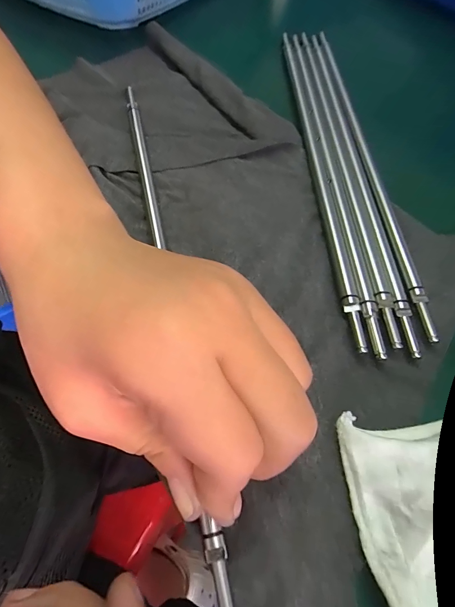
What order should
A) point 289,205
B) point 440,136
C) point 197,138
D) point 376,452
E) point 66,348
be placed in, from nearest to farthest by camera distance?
point 66,348, point 376,452, point 289,205, point 197,138, point 440,136

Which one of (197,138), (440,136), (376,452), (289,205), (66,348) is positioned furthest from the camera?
(440,136)

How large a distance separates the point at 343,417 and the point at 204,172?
152 millimetres

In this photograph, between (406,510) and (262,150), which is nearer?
(406,510)

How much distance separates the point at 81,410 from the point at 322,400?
0.092 m

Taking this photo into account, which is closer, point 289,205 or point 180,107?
point 289,205

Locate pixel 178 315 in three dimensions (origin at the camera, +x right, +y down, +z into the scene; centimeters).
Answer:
(-1.2, 0.3, 8.7)

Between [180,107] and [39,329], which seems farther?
[180,107]

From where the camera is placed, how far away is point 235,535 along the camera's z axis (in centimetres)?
11.6

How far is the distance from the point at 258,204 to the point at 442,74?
1.378 feet

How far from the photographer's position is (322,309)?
15.9cm

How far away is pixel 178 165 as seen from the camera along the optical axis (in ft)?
0.665

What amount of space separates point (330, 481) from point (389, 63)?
1.701 ft

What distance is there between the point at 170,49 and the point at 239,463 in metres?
0.276

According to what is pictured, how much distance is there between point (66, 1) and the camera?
0.864 ft

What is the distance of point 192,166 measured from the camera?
20.4 centimetres

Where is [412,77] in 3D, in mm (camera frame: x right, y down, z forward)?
(244, -298, 448)

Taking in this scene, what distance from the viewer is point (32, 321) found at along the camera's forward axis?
0.109 m

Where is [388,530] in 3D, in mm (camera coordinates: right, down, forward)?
(54, 76, 113)

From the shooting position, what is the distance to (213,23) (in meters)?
0.485

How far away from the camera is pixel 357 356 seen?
0.494 ft

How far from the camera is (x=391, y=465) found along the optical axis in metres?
0.118

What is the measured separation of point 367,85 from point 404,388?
1.775ft
